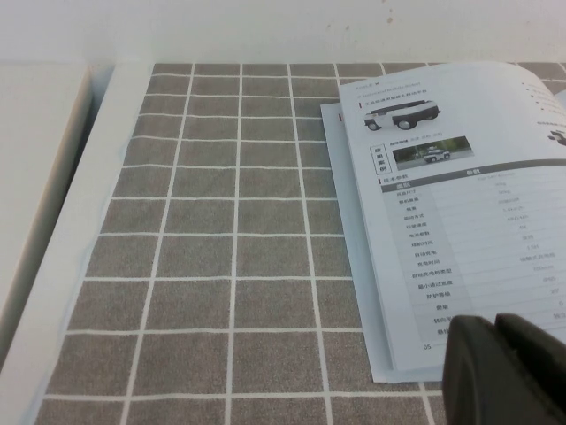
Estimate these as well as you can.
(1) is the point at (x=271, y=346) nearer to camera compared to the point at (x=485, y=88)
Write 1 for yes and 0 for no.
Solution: 1
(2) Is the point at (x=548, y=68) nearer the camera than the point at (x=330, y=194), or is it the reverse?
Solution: point at (x=330, y=194)
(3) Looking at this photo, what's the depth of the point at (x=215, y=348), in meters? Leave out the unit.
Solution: 0.283
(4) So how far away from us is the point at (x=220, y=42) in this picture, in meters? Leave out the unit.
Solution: 0.546
